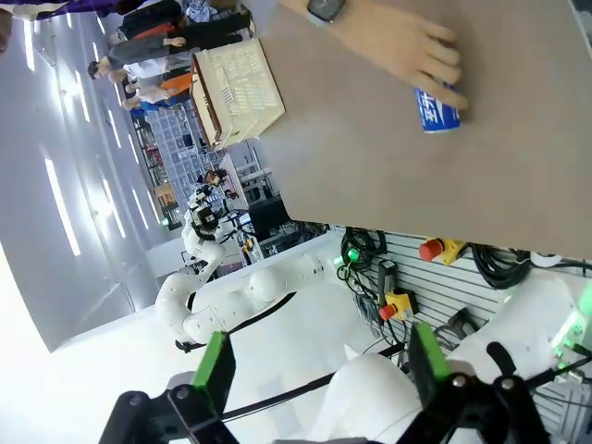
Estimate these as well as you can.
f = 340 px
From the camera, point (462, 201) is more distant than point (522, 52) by 0.180 m.
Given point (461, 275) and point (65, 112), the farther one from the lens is point (65, 112).
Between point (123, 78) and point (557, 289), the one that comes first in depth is point (557, 289).
